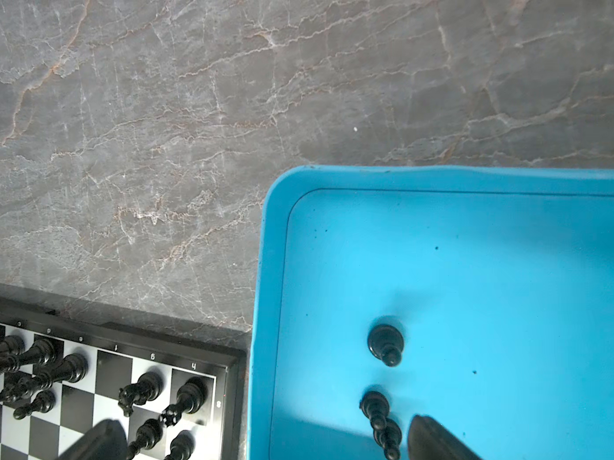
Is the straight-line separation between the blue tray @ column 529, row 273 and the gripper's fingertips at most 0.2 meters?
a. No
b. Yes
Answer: b
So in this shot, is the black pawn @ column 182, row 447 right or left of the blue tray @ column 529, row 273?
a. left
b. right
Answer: a
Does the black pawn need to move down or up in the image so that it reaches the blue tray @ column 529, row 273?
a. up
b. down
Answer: a
